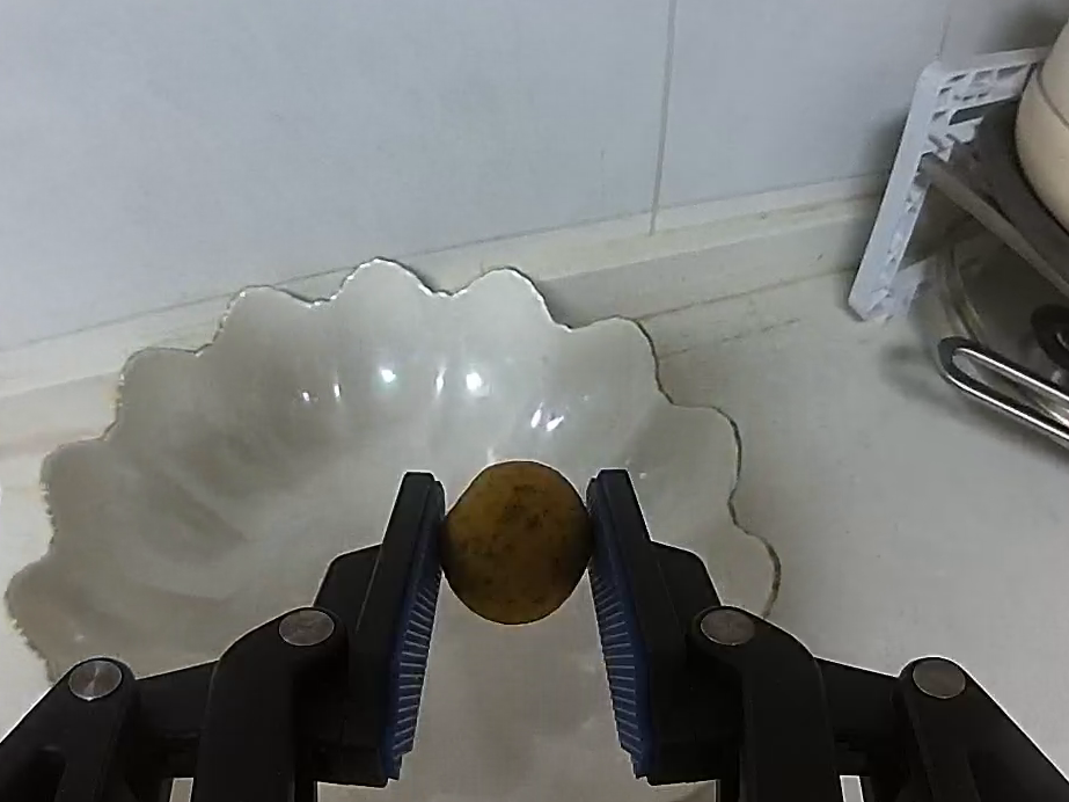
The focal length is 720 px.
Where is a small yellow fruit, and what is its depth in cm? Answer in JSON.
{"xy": [513, 541], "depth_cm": 10.4}
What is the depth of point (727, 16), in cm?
30.9
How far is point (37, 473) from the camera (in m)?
0.33
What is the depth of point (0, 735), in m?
0.21
